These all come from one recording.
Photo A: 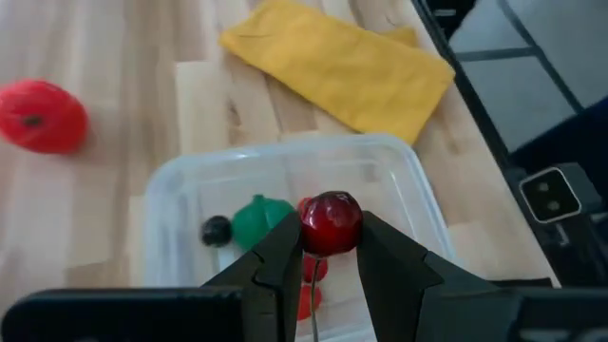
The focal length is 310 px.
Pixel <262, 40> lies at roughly 334mm from the camera.
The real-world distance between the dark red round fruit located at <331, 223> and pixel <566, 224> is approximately 291mm.
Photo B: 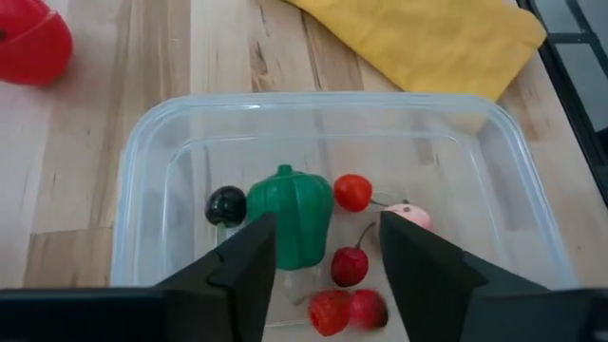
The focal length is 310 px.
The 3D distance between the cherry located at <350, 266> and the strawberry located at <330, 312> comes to 28mm.
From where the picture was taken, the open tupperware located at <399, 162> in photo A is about 215mm away.
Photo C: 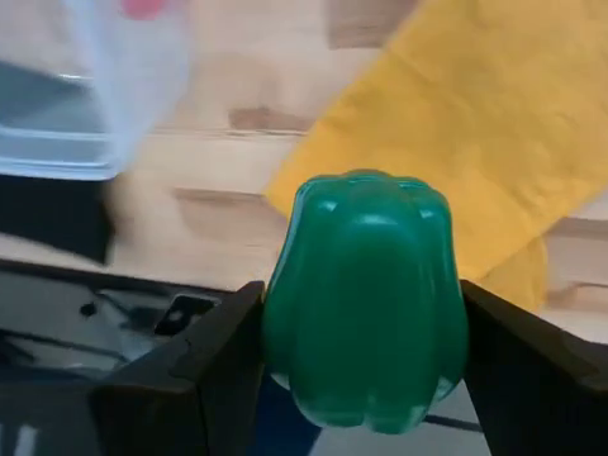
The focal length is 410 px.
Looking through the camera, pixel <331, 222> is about 79mm away.
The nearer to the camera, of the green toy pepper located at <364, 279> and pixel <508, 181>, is the green toy pepper located at <364, 279>.
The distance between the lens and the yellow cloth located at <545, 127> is 181mm.
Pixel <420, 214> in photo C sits 78mm from the camera.
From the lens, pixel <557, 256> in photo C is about 231mm away.
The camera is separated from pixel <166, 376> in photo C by 61mm.
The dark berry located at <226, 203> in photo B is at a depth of 177mm.
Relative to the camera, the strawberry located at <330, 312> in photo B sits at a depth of 166mm.
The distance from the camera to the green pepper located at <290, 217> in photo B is 157mm.
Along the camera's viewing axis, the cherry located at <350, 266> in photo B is 179mm out.
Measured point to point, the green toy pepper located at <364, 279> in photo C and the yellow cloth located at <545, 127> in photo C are 154mm apart.
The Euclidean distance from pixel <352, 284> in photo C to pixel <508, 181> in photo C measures 157mm.
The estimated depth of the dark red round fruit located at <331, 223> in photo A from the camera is 92mm.
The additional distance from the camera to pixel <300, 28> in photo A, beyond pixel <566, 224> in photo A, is 79mm.
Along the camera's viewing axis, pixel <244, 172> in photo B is 206mm out.
